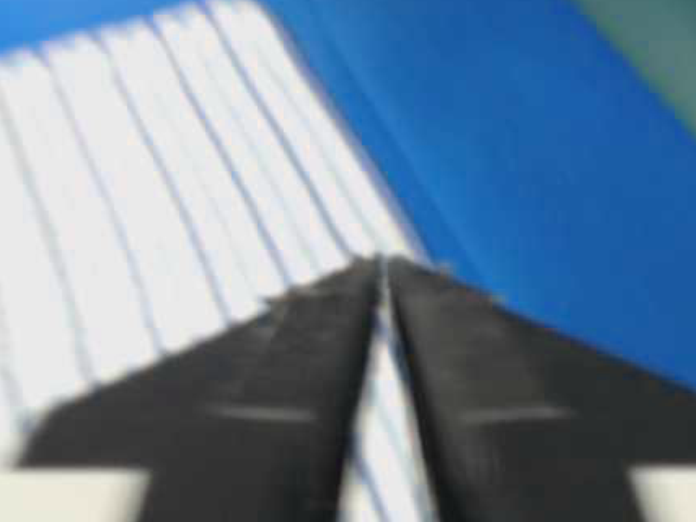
How far is the towel at pixel (64, 209) from me, looking through this camera?
A) 80.0 centimeters
B) 44.6 centimeters
-> B
How far is pixel (233, 278) from me, looking through this camera?
A) 20.4 centimeters
B) 4.9 centimeters
C) 41.7 centimeters
D) 10.0 centimeters
-> C
How far is pixel (545, 196) from me, looking through this camera?
A) 73.0 centimeters
B) 43.9 centimeters
-> B
How far is pixel (621, 216) from me, looking through this camera?
A) 43.0 centimeters
B) 22.9 centimeters
-> A
How far is pixel (98, 165) from me, looking through this camera?
A) 27.3 centimeters
B) 46.3 centimeters
-> B
